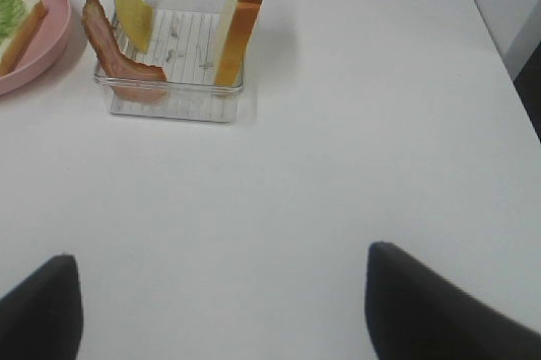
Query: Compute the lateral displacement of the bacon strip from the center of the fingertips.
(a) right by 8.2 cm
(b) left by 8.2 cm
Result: (b) left by 8.2 cm
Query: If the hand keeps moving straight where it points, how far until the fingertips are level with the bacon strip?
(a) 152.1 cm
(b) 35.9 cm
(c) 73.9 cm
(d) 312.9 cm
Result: (b) 35.9 cm
